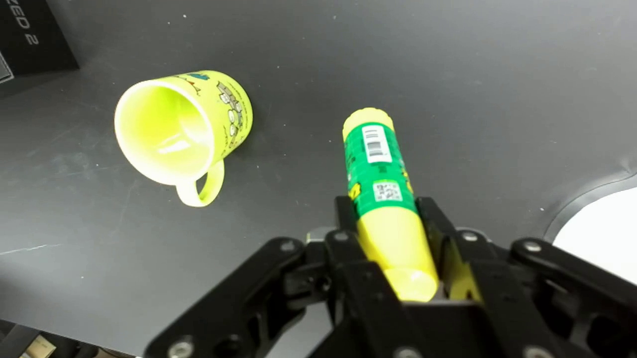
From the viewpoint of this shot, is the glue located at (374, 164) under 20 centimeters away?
yes
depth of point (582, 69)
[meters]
0.313 meters
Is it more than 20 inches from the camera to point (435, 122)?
no
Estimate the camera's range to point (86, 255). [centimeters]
49.3 centimeters
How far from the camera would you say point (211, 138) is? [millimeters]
288 millimeters
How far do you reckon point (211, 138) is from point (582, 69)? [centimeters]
31.8 centimeters
